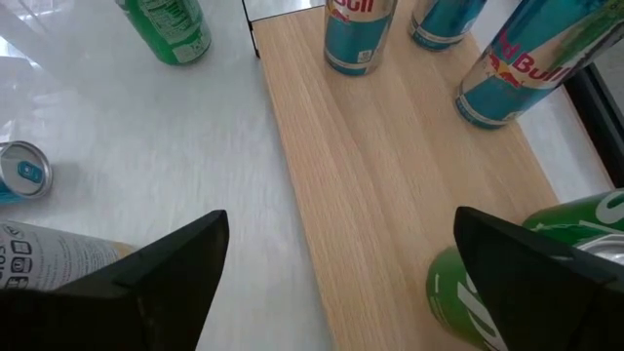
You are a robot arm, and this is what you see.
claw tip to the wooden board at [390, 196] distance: 146 millimeters
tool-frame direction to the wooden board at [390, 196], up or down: down
